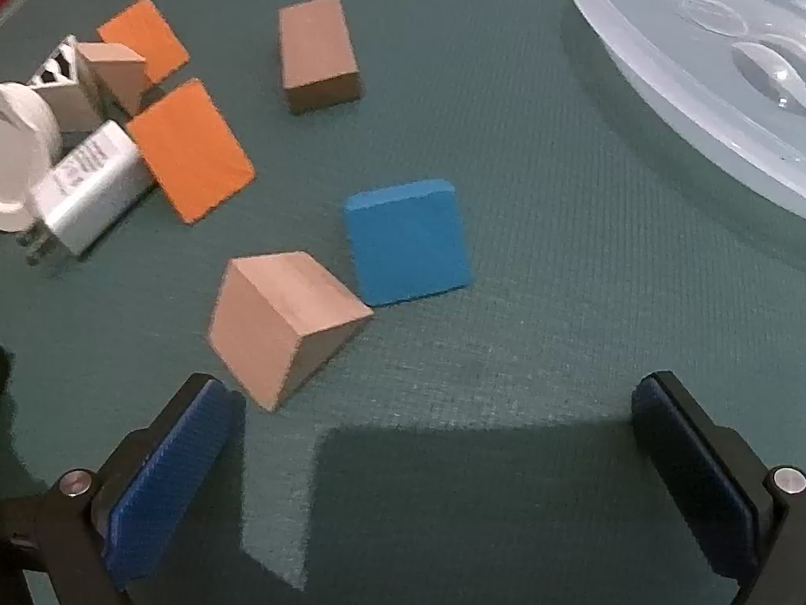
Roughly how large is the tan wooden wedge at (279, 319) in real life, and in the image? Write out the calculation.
Actual size ≈ 3.4 cm
Edge pixels: (227, 264), (322, 365)
Size in the image = √((322 − 227)² + (365 − 264)²) = 139 px
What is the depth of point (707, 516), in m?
0.069
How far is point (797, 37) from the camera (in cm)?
20.1
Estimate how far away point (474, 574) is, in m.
0.091
